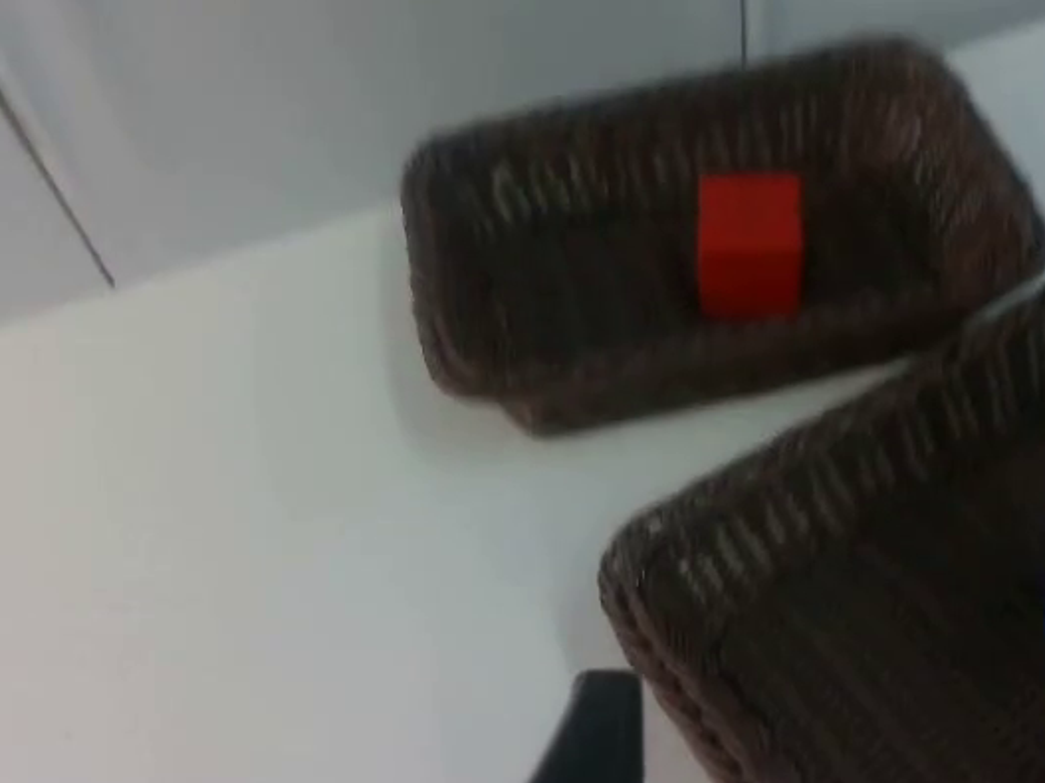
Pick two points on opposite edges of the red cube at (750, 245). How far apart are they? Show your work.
True span ≈ 4.8 cm
Endpoints: (698, 245), (802, 245)
Apparent span = 802 − 698 = 104 px
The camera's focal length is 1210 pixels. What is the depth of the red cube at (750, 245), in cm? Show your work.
Distance from the camera = focal length × true span / apparent span = 1210 × 4.8 / 104 = 55.8 cm
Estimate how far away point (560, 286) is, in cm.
64.6
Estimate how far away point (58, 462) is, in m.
0.629
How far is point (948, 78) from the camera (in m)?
0.639
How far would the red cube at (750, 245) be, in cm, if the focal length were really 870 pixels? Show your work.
Distance from the camera = focal length × true span / apparent span = 870 × 4.8 / 104 = 40.2 cm
